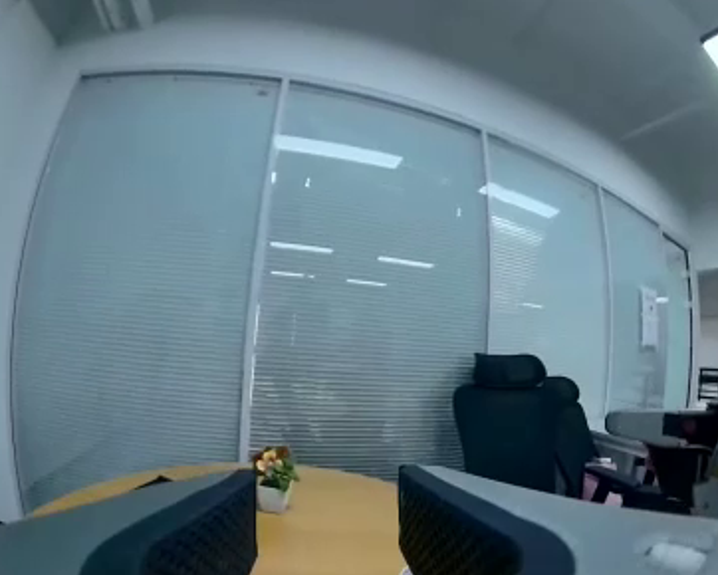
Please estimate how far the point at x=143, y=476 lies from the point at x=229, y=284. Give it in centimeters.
74.4 cm
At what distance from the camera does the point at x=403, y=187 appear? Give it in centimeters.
141.1 cm
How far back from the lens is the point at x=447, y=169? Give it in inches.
59.3 in
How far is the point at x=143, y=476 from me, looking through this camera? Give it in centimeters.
58.0 cm
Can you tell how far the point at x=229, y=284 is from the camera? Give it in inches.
44.1 in
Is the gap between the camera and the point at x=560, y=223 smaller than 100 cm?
no
